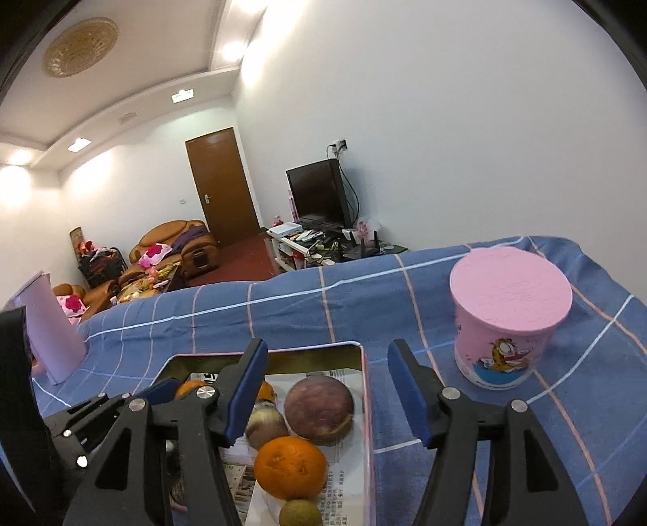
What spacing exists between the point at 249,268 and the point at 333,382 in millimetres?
2951

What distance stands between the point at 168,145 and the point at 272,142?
228.3 cm

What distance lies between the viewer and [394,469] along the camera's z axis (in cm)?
12.7

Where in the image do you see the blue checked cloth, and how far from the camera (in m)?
(282, 307), 0.272 m

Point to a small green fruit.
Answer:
[300, 514]

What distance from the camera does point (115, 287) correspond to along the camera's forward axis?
99.04 inches

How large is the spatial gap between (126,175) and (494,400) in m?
4.817

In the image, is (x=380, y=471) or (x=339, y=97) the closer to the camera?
(x=380, y=471)

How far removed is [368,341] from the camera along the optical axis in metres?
0.244

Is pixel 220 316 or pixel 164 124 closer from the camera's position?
pixel 220 316

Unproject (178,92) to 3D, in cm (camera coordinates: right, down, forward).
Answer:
(-222.6, -280.8, 243.2)

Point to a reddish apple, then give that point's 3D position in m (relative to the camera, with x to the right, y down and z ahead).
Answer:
(319, 409), at (-0.004, 0.084, 0.145)

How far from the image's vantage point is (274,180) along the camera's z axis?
2901mm

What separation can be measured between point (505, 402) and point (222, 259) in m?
3.848

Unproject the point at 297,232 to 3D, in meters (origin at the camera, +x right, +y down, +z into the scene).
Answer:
(-0.243, -0.391, 2.050)

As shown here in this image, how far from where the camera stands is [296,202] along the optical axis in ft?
6.767

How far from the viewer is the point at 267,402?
0.180m

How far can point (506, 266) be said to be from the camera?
16.1cm

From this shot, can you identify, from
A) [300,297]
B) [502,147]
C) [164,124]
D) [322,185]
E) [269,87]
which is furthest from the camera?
[164,124]

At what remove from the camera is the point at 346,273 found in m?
0.275
